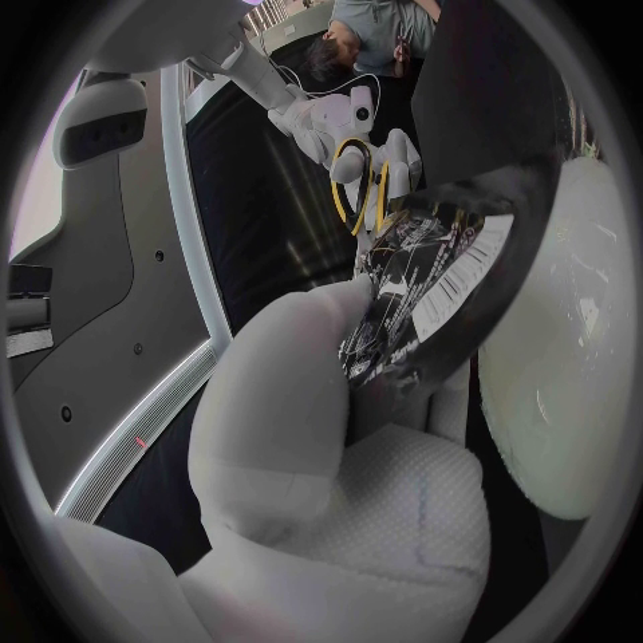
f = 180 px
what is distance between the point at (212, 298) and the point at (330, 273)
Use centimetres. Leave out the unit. 96.3
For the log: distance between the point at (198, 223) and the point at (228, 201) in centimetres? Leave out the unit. 28.2
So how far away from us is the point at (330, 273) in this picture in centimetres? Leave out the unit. 124.9
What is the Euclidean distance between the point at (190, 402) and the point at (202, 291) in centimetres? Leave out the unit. 71.6
